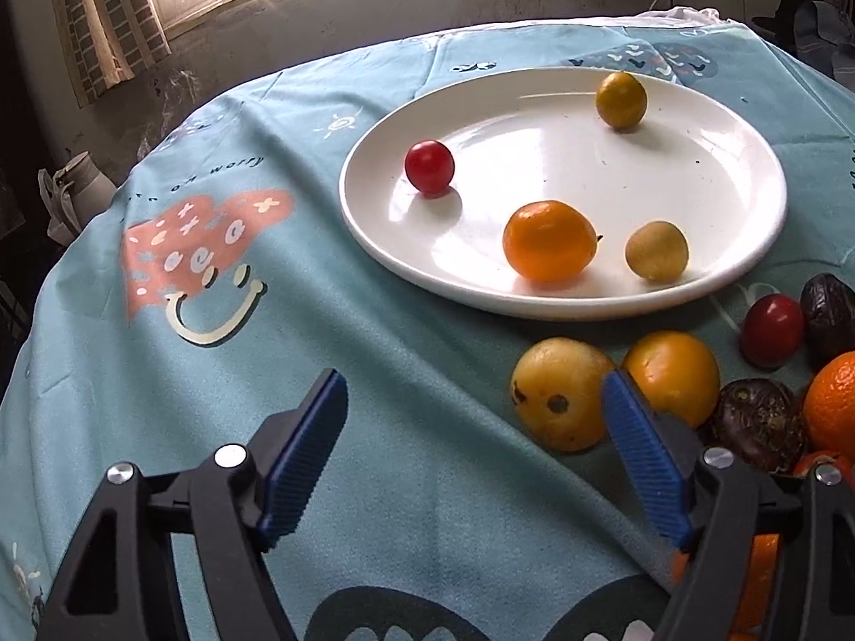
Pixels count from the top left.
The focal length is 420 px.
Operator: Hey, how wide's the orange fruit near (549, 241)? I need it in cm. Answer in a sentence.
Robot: The orange fruit near (549, 241) measures 3.9 cm across.
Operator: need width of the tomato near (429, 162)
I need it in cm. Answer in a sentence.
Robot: In reality, the tomato near (429, 162) is 3.1 cm wide.
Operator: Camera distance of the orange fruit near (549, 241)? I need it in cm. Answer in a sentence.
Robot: The orange fruit near (549, 241) appears at a camera distance of 16.3 cm.
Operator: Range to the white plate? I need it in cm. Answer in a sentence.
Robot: The z-distance from the camera to the white plate is 28.5 cm.
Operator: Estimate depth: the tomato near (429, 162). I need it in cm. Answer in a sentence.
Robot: Looking through the camera, the tomato near (429, 162) is about 23.2 cm away.
